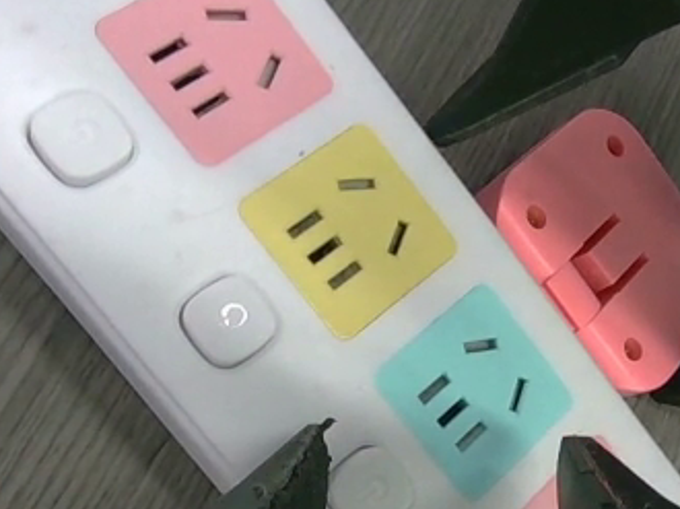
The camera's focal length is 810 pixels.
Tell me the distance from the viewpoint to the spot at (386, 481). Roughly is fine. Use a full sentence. Along the camera's viewing axis, the spot at (386, 481) is 0.15 m out.
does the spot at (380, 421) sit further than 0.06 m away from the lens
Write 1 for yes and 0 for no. 1
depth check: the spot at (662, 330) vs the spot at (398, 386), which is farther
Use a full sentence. Between the spot at (662, 330) and the spot at (398, 386), the one lying at greater depth is the spot at (662, 330).
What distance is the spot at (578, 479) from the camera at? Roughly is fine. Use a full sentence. In this image, the depth of the spot at (578, 479) is roughly 0.12 m.
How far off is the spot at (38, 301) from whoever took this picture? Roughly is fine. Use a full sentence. Along the camera's viewing axis, the spot at (38, 301) is 0.18 m out.
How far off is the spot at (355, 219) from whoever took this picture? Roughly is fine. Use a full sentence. The camera is separated from the spot at (355, 219) by 0.17 m.
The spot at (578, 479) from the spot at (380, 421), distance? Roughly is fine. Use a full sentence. The real-world distance between the spot at (578, 479) and the spot at (380, 421) is approximately 0.05 m.
